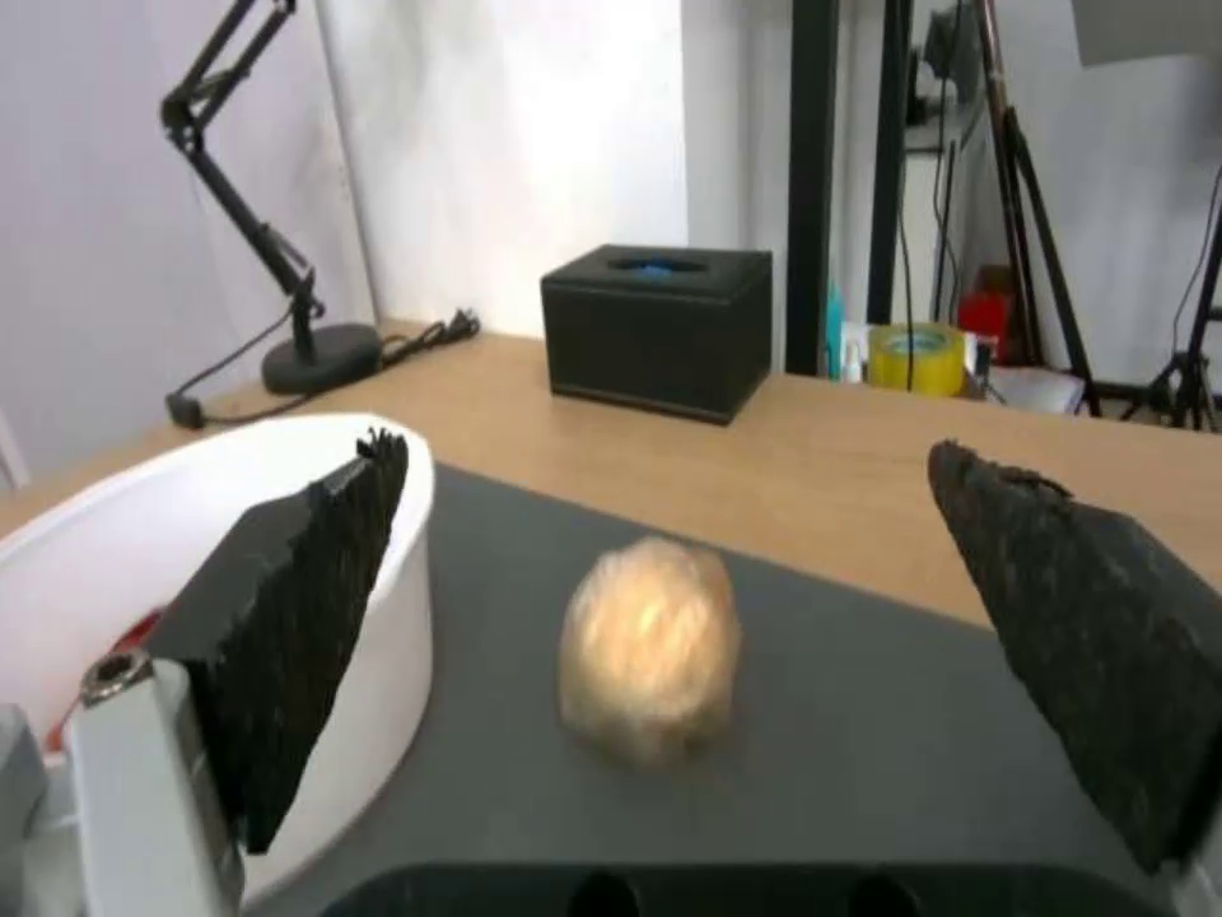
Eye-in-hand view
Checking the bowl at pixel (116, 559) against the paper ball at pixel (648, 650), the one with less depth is the paper ball.
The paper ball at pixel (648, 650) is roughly 8.6 cm across.
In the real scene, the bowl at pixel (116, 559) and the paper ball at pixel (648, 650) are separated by 30.9 cm, point to point.
